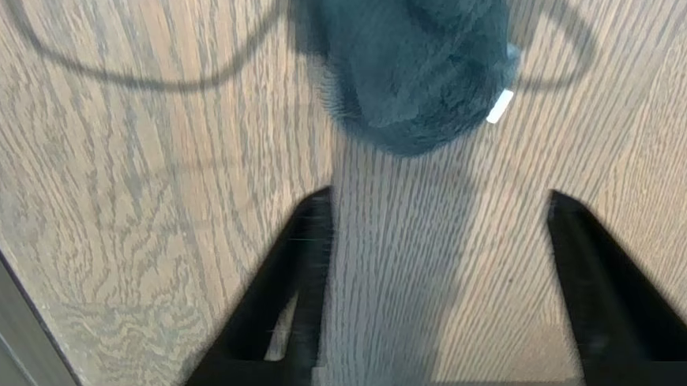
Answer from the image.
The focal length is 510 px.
### From where this photo was taken, how far away is point (x=143, y=350), in centimeters? Roughly is fine. Reply in plain English.
Point (x=143, y=350) sits about 42 centimetres away.

### Give me the depth of point (x=108, y=299). Measure in centimeters. Roughly is fine. Reply in plain English.
Its depth is about 38 centimetres.

### Depth estimate for point (x=524, y=357), please. Measure in centimeters. Roughly is fine. Reply in plain English.
The camera is 42 centimetres from point (x=524, y=357).

